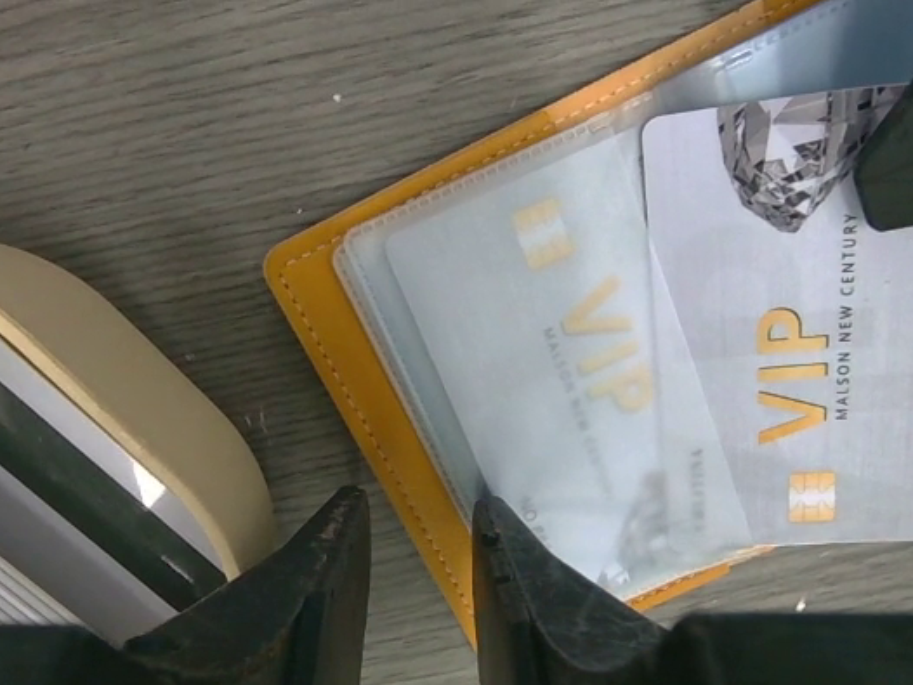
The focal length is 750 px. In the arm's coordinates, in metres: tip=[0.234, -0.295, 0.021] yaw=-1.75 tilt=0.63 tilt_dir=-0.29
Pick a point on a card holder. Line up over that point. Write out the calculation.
Card holder: at (795, 45)
Spot straight below the gripper: (417, 505)
Error right in the image ≈ 0.066 m
Error up in the image ≈ 0.085 m
Image right, in the arm's axes = (cos(yaw), sin(yaw)) = (cos(-1.75), sin(-1.75)) = (-0.178, -0.984)
Image up, in the arm's axes = (-sin(yaw), cos(yaw)) = (0.984, -0.178)
Move = error right * image right + error up * image up = 0.066 * (-0.178, -0.984) + 0.085 * (0.984, -0.178) = (0.072, -0.080) m
Target = tip + move = (0.234, -0.295) + (0.072, -0.080) = (0.306, -0.375) m
Length of the move = sqrt(0.072^2 + (-0.080)^2) = 0.108 m
Lined up before the move (within 0.02 m)? 0.108 >= 0.02, so no
